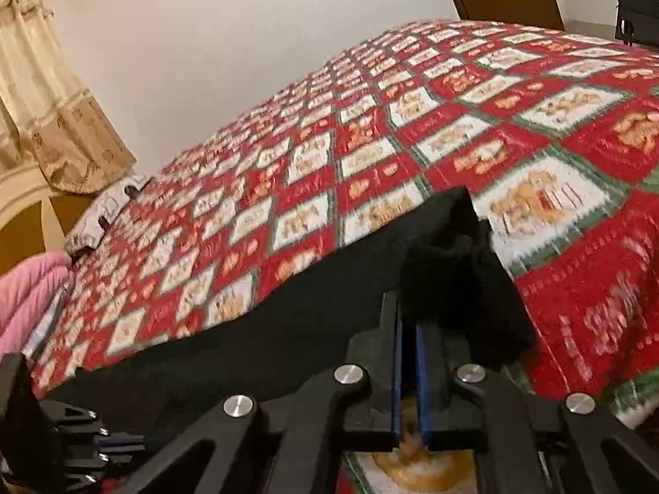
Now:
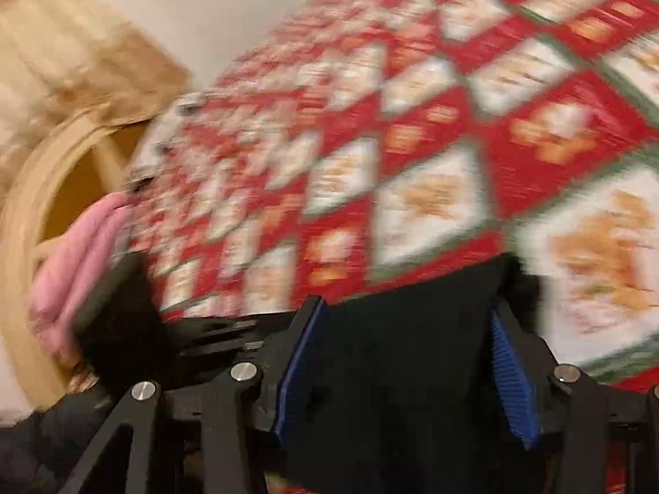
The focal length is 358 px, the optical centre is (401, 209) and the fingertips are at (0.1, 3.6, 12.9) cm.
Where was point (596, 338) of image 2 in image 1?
[533, 238]
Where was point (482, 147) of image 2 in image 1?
[425, 179]
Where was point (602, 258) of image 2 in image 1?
[527, 202]
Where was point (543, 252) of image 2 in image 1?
[486, 211]
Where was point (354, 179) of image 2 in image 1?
[311, 222]
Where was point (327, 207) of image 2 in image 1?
[287, 243]
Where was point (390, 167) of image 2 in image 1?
[346, 207]
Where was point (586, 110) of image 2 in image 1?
[503, 143]
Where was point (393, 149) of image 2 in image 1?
[347, 197]
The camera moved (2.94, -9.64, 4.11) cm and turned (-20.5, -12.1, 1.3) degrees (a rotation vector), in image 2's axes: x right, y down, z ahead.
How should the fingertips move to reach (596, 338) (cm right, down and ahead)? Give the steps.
Match in image 1: (533, 238)
Lens distortion: too large to triangulate
Depth by eye: about 11.6 cm
Right of the camera: about 7.5 cm
Down from the camera: about 5.0 cm
Offset = (right, down, depth) - fingertips = (7.5, 5.0, 11.6) - (0.1, 3.6, 12.9) = (7.4, 1.4, -1.3) cm
Between the fingers? no
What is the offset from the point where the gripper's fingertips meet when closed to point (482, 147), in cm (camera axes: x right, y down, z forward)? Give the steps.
Match in image 1: (425, 179)
Lens distortion: small
With the camera's turn undone = (425, 179) rotated by (20.5, 12.1, -1.3) degrees = (508, 34)
Parallax in y = 34 - 147 = -113 px
Pixels from centre = 34 - 209 = -175 px
Depth = (focal length * move down - pixels from centre * move ahead) / parallax = (358 * (-9.64) - (-175) * 4.11) / (-113) = (-3451.12 - (-719.25)) / (-113) = -2731.87 / (-113) = 24.2 cm
Right of the camera: about 5.6 cm
Down from the camera: about -4.3 cm
Offset = (right, down, depth) - fingertips = (5.6, -4.3, 24.2) - (0.1, 3.6, 12.9) = (5.5, -7.9, 11.3) cm
Between the fingers? no
